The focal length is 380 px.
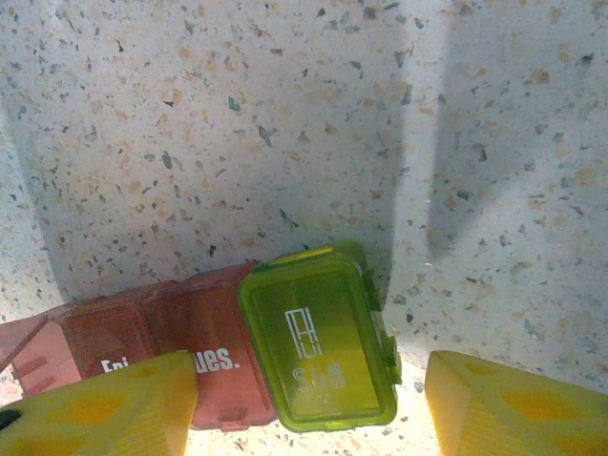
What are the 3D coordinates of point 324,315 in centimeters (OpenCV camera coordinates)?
(0.4, 1.9, 8.1)

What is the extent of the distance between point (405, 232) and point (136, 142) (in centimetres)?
8.2

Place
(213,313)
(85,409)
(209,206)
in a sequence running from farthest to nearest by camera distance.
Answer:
(209,206) → (213,313) → (85,409)

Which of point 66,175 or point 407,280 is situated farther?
point 66,175

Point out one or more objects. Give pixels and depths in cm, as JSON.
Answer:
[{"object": "containers", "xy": [226, 352], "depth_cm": 9.1}]

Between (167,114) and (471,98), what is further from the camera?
(167,114)

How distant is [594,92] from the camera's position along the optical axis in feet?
0.261

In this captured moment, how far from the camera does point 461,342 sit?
0.098 m

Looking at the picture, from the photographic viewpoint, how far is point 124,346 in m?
0.099

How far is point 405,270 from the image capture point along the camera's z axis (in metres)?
0.098

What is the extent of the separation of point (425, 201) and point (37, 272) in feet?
0.438

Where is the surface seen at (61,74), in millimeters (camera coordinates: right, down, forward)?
(-74, -47, 113)

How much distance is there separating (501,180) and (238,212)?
0.069 metres

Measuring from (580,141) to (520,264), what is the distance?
0.031 metres

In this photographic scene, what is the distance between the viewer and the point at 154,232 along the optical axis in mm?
116

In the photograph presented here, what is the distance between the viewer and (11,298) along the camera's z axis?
13.9cm

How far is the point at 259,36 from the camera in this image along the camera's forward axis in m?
0.096

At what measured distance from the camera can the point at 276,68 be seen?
9.6 cm
